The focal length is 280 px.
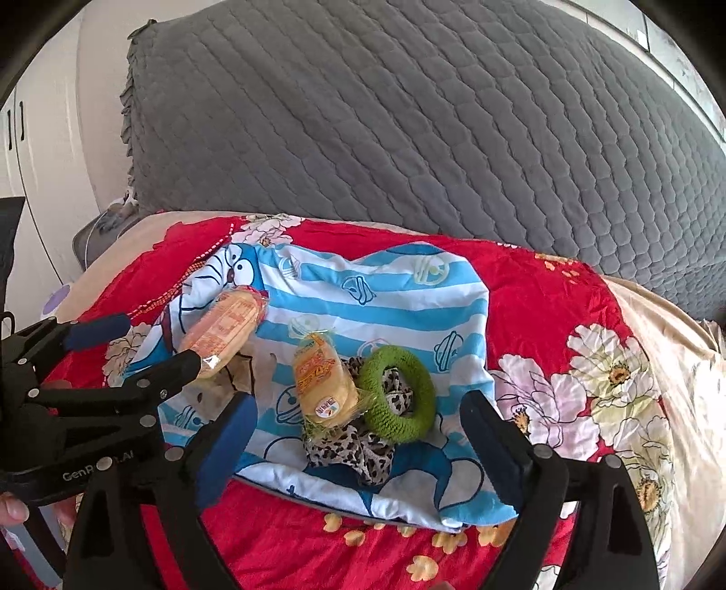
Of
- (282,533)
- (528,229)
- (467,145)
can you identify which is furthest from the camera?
(528,229)

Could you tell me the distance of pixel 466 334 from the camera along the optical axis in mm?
228

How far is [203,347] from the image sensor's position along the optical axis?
0.613 feet

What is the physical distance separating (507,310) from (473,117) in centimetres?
32.8

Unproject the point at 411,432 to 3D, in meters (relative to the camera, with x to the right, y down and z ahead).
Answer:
(0.034, 0.078, 0.175)

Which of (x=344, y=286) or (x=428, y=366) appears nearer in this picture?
(x=428, y=366)

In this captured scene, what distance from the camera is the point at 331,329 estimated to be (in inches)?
10.93

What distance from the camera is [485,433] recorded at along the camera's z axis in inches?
3.58

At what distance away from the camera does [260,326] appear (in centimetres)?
28.3

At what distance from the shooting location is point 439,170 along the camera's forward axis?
0.416 m

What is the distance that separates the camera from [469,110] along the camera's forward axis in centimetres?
34.0

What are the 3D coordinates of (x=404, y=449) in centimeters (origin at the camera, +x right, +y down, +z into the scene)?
(3.3, 9.9, 19.2)

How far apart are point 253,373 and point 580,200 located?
589 millimetres

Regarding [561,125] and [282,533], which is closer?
[282,533]

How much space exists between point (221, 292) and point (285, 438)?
18.2cm

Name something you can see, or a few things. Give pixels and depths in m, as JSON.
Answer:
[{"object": "yellow snack pack", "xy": [322, 384], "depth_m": 0.176}, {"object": "red floral bedspread", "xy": [545, 309], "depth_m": 0.284}, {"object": "orange-pink snack pack", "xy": [223, 331], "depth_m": 0.199}, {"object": "leopard-print scrunchie", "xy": [350, 447], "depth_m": 0.165}, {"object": "blue-and-white striped cartoon cloth", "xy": [386, 295], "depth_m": 0.276}, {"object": "large grey quilted pillow", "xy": [409, 127], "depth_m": 0.382}]

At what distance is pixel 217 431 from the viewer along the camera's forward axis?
0.266 ft

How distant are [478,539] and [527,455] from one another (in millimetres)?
133
